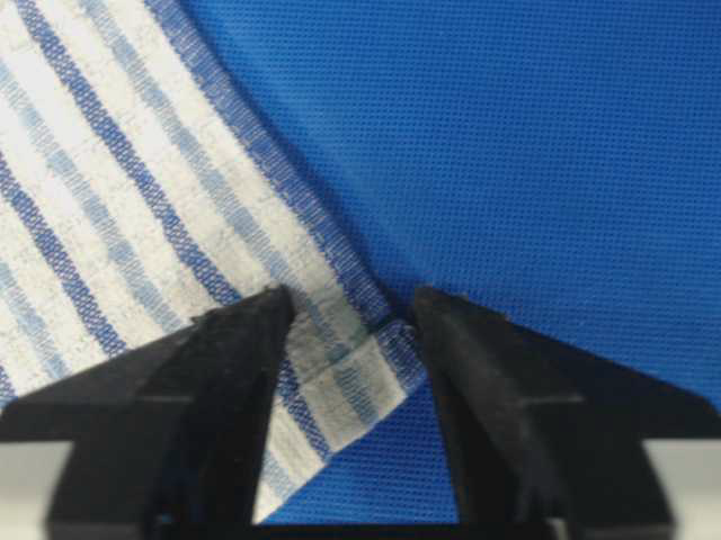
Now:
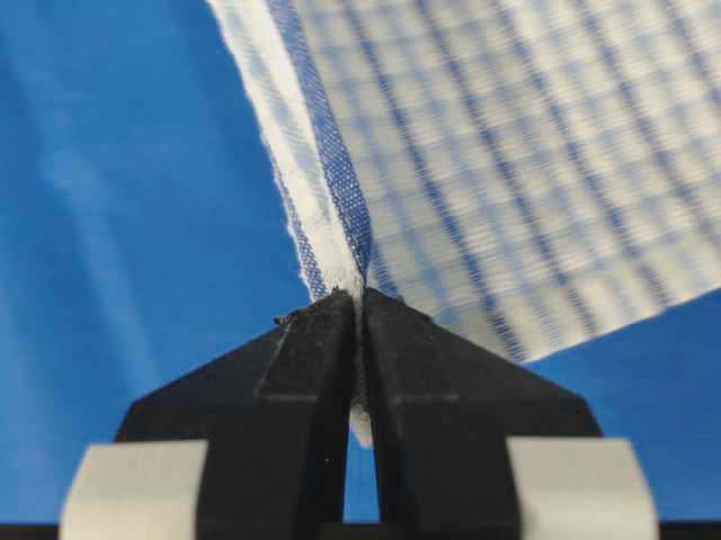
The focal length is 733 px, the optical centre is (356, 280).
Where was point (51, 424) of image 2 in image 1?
out of view
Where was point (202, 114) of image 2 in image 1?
out of view
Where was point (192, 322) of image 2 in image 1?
out of view
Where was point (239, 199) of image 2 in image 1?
out of view
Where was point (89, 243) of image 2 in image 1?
out of view
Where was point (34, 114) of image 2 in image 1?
out of view
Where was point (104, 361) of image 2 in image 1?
out of view
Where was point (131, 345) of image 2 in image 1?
out of view
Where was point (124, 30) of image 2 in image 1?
out of view
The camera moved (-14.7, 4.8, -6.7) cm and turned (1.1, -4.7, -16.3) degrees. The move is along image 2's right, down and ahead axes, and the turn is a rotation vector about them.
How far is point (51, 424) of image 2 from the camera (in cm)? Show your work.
In image 1: out of view, so can't triangulate
Depth: about 25.4 cm
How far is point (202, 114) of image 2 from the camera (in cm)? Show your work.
In image 1: out of view, so can't triangulate
Depth: about 25.9 cm
